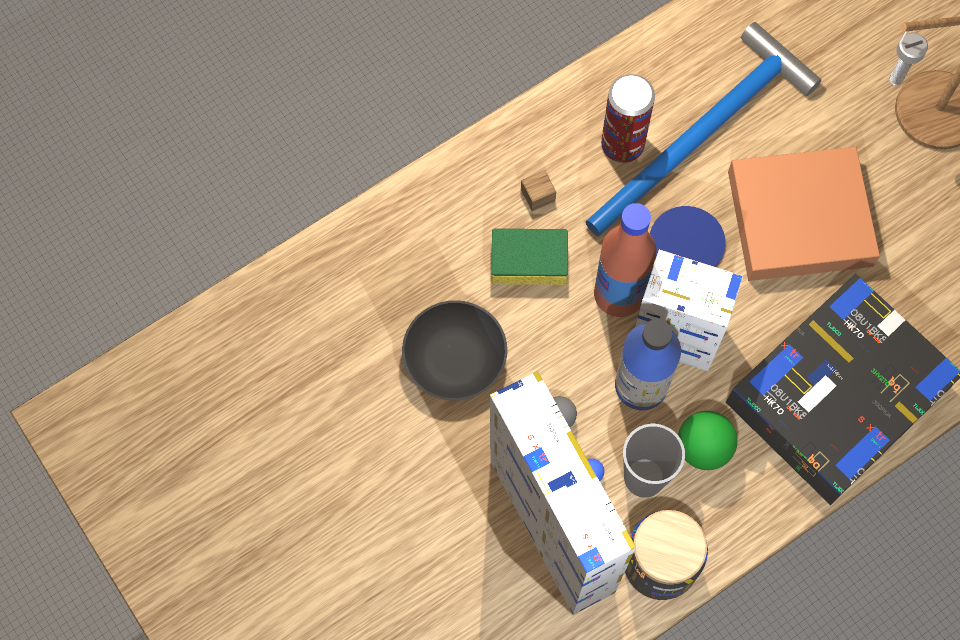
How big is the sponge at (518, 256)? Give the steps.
True size ≈ 8.7 cm
Opposite edges: (492, 256), (567, 257)
Apparent size = √((567 - 492)² + (257 - 256)²) = 75 px
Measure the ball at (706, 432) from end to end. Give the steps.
True size ≈ 6.5 cm
Opposite edges: (701, 411), (716, 468)
Apparent size = √((716 - 701)² + (468 - 411)²) = 59 px
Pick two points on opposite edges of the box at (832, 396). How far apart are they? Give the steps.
True size ≈ 20.8 cm
Opposite edges: (777, 452), (907, 322)
Apparent size = √((907 - 777)² + (452 - 322)²) = 184 px
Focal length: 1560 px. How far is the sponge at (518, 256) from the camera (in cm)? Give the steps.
Distance = focal length × true size / apparent size = 1560 × 8.7 / 75 = 181.0 cm
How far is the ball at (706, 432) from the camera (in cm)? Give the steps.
Distance = focal length × true size / apparent size = 1560 × 6.5 / 59 = 171.9 cm
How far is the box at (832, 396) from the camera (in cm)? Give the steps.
Distance = focal length × true size / apparent size = 1560 × 20.8 / 184 = 176.3 cm
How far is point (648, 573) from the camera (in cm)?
162.4
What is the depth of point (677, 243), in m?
1.848
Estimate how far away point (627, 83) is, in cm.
177.3
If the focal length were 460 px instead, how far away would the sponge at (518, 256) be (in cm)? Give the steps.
Distance = focal length × true size / apparent size = 460 × 8.7 / 75 = 53.4 cm
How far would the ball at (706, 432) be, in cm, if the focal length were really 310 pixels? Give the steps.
Distance = focal length × true size / apparent size = 310 × 6.5 / 59 = 34.2 cm
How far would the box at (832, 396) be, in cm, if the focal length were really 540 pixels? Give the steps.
Distance = focal length × true size / apparent size = 540 × 20.8 / 184 = 61.0 cm
